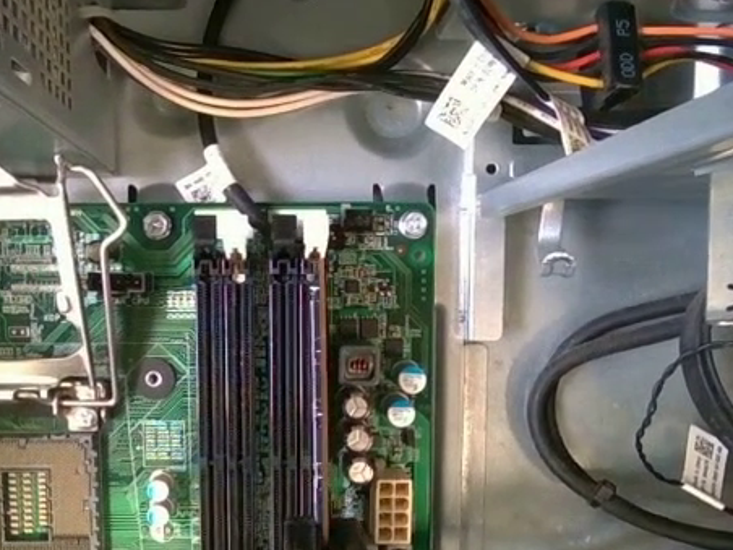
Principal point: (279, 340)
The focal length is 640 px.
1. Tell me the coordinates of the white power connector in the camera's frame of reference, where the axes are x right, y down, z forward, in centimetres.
(3.1, 4.8, 17.7)
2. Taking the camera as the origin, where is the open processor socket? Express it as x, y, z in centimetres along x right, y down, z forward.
(-7.3, 4.7, 18.6)
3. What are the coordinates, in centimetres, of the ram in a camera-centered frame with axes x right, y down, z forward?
(1.1, 1.5, 17.4)
